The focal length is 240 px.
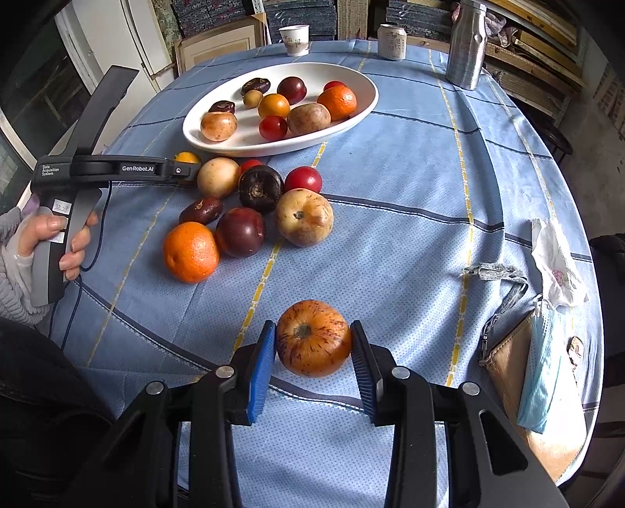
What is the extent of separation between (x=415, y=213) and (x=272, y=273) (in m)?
0.129

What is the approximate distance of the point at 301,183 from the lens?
18.5 cm

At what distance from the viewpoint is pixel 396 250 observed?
18.0cm

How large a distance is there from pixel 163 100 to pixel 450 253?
0.648 meters

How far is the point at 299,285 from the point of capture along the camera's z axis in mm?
176

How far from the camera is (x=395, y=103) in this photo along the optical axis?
273 millimetres

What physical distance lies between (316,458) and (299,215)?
6.60 inches

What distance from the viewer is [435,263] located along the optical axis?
0.548 feet

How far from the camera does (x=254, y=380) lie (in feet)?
0.245

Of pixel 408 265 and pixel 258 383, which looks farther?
pixel 408 265

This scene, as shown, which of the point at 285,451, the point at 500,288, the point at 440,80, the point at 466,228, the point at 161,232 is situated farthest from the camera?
the point at 440,80

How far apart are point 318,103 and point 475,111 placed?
28.5 cm

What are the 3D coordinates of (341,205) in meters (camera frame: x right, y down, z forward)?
(0.023, -0.052, 0.202)

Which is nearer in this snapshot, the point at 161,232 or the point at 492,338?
the point at 492,338

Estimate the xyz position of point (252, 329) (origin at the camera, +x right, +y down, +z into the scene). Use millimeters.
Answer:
(-44, 45, 164)

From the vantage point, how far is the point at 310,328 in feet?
0.359

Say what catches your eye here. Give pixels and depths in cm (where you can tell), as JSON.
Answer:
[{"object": "paper cup", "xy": [295, 39]}, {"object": "red-streaked orange fruit", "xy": [313, 340], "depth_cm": 10.5}, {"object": "pale apple-like fruit", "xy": [305, 223], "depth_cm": 16.6}, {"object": "metal bottle", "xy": [467, 43]}, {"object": "plate", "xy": [242, 137], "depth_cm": 24.9}, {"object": "can", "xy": [391, 41]}]

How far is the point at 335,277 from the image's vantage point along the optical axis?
175mm
